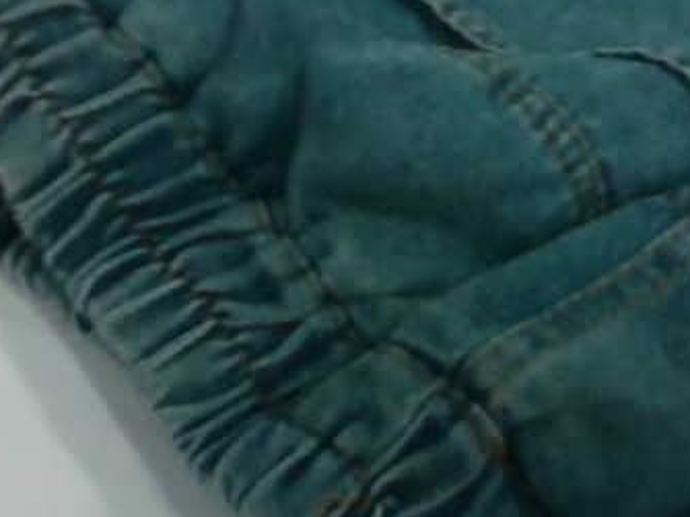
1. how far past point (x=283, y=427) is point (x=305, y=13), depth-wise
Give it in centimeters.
about 4.5 centimeters
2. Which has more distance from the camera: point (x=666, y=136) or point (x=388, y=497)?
point (x=666, y=136)
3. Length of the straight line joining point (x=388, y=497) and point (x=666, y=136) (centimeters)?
about 10.5 centimeters
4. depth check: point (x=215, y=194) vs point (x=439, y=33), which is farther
point (x=439, y=33)
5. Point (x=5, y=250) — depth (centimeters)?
about 24.4 centimeters
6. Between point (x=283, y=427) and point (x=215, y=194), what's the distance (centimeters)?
about 4.8 centimeters
